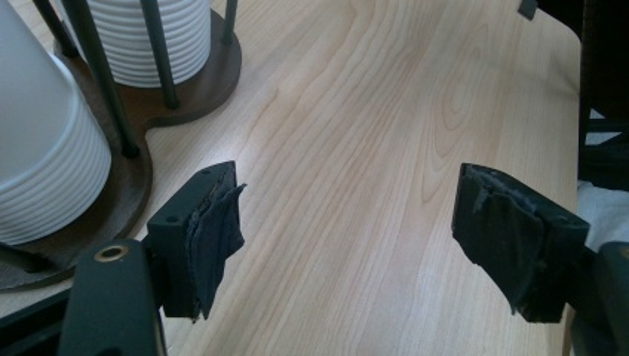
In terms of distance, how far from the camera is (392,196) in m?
0.217

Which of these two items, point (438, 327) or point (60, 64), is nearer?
point (60, 64)

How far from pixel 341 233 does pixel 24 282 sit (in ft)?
0.498

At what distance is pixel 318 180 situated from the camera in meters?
0.206

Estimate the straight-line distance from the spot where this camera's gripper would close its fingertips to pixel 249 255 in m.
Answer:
0.085

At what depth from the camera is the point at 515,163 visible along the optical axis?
26.5 cm

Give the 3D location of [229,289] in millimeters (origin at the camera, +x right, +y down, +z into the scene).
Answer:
(-43, 58, 164)

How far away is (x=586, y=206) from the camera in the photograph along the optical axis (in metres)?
0.273

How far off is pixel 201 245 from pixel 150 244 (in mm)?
11

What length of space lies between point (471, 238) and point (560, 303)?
22 mm

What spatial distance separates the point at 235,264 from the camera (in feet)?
0.558

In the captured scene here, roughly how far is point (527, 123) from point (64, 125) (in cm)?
33.9

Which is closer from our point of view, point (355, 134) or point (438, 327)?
point (438, 327)

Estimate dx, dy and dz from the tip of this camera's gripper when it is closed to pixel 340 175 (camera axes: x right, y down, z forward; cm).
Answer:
(0.7, -0.8, 10.0)

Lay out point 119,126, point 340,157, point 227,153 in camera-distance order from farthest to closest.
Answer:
point 340,157 > point 227,153 > point 119,126

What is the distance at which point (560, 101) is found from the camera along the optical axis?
325 millimetres

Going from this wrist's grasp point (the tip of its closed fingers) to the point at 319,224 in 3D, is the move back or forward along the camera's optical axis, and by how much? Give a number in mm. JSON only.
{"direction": "forward", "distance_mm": 81}

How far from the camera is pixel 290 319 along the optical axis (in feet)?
0.544

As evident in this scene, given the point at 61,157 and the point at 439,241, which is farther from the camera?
the point at 439,241

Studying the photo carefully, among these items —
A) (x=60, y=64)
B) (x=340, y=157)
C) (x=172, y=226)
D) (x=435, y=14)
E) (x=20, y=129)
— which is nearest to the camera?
(x=172, y=226)

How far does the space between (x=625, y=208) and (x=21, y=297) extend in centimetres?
41.6

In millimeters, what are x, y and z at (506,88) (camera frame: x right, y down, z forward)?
(188, -86, 309)

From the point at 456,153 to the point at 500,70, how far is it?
13.4 cm

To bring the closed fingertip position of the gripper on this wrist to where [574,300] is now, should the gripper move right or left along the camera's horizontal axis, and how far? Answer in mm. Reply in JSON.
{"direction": "right", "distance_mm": 36}

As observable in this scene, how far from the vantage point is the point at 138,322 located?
51 mm

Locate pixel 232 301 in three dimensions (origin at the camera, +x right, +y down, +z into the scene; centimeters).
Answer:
(-4.1, 6.3, 16.2)

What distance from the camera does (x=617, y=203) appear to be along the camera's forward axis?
0.276m
